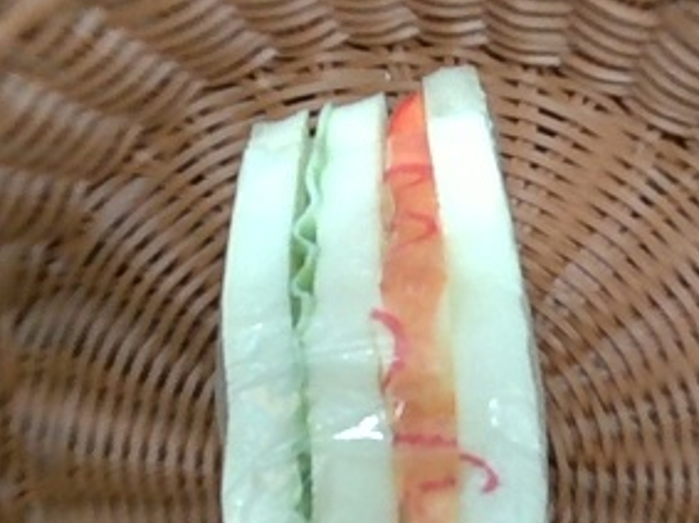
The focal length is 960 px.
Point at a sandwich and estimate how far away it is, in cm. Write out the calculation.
Location: (389, 474)
Endpoints: (220, 499), (546, 487)
Apparent span = √((546 − 220)² + (499 − 487)²) = 326 px
Real span ≈ 5.0 cm
Distance = focal length × real span ÷ apparent span = 960 × 5.0 ÷ 326 = 14.7 cm
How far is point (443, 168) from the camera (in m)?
0.167
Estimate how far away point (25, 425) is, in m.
0.258
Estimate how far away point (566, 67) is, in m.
0.239
